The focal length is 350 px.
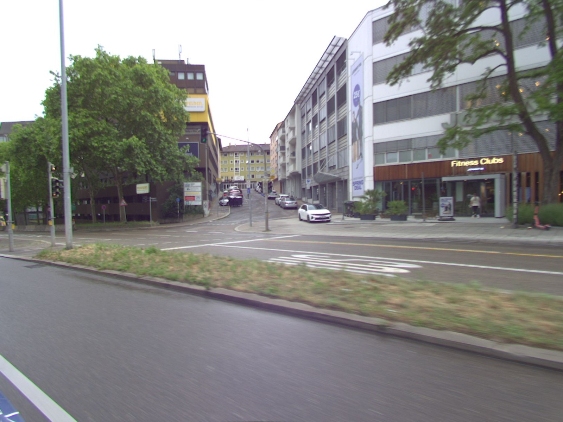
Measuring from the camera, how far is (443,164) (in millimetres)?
26633

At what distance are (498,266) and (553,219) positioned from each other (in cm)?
1104

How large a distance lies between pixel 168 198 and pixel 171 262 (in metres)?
35.1

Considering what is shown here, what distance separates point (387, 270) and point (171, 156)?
34.8 meters

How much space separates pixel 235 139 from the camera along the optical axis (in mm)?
21555

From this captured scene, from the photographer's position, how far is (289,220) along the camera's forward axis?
3352 cm

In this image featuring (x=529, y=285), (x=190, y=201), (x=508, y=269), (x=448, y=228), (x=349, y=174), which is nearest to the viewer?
(x=529, y=285)

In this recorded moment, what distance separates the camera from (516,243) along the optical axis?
45.2 feet

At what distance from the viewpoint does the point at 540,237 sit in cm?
1419

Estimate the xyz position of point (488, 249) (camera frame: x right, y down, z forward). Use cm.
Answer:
(685, 125, 1207)

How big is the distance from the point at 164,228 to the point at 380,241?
2525cm

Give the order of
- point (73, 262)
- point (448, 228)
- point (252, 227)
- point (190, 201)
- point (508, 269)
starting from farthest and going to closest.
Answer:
point (190, 201)
point (252, 227)
point (448, 228)
point (73, 262)
point (508, 269)

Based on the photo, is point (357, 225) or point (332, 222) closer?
point (357, 225)

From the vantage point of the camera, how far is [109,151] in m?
32.5

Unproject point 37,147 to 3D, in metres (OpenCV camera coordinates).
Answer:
(-26.47, -6.74, 36.57)

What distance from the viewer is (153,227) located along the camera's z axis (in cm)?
3638

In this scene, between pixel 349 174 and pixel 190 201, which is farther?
pixel 190 201

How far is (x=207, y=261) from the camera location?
27.6 ft

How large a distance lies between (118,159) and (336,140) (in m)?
22.6

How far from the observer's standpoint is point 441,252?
11488 millimetres

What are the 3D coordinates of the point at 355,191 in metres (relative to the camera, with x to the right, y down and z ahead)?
(6.93, -1.80, 33.67)

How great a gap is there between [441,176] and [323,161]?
20.3 meters

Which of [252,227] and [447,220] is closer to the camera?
[447,220]
